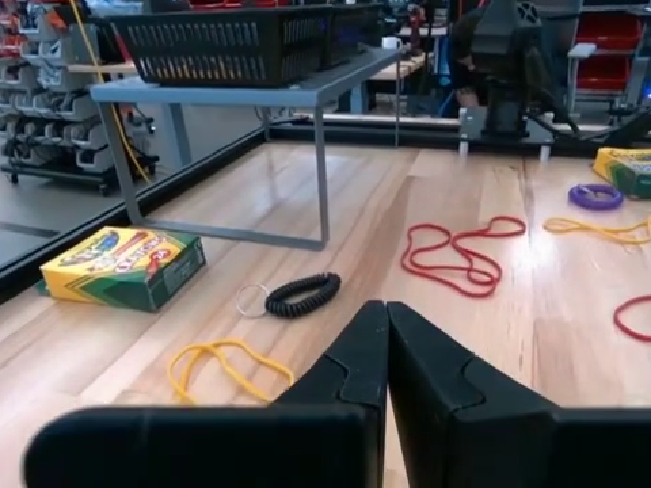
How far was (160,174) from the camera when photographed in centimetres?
283.8

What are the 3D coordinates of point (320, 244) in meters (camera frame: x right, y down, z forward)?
(-0.004, 0.001, 0.393)

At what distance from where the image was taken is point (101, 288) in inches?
12.89

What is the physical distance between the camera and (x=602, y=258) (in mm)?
354

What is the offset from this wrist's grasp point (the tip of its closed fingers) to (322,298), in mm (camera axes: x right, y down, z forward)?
(-18, 19, 209)

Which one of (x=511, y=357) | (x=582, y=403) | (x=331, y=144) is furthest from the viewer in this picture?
(x=331, y=144)

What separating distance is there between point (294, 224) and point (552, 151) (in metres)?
0.381

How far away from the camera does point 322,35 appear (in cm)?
38.4

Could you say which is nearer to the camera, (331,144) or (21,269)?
(21,269)

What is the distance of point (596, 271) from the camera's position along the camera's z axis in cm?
33.9

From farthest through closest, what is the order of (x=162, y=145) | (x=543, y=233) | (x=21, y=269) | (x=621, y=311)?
(x=162, y=145) → (x=543, y=233) → (x=21, y=269) → (x=621, y=311)

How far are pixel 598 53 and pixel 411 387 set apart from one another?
3.946 meters

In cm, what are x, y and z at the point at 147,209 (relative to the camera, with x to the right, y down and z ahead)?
(-19.0, -3.7, 47.8)

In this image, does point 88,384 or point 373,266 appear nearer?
point 88,384

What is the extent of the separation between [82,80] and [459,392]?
289.1cm

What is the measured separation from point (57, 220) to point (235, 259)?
2.457 meters

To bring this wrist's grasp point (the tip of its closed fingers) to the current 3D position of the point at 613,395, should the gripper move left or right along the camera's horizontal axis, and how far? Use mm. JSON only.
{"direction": "right", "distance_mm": 144}

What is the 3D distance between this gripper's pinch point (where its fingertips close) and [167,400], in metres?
0.189

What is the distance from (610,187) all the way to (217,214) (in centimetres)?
42.3

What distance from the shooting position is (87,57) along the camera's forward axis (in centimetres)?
230.9

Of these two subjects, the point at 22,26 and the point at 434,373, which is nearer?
the point at 434,373

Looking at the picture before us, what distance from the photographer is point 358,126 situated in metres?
0.692

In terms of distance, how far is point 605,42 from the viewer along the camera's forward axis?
10.220ft

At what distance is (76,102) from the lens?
2.476 m

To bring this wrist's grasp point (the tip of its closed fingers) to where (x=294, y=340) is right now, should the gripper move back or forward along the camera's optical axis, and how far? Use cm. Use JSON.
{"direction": "forward", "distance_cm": 18.0}

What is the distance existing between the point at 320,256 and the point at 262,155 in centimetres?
31.4

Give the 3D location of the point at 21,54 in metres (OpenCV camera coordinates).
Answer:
(-1.647, -1.025, 2.451)
